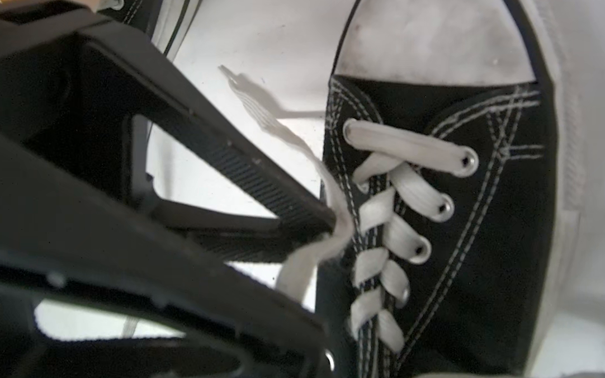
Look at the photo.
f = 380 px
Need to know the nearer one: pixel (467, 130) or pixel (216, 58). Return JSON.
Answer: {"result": "pixel (467, 130)"}
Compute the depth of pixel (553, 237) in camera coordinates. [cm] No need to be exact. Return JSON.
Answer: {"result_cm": 12}
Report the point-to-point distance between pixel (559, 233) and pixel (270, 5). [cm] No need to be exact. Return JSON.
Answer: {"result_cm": 17}
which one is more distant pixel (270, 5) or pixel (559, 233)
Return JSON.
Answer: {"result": "pixel (270, 5)"}
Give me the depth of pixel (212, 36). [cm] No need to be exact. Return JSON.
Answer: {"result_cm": 24}
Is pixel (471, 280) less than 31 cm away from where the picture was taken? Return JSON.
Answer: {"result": true}
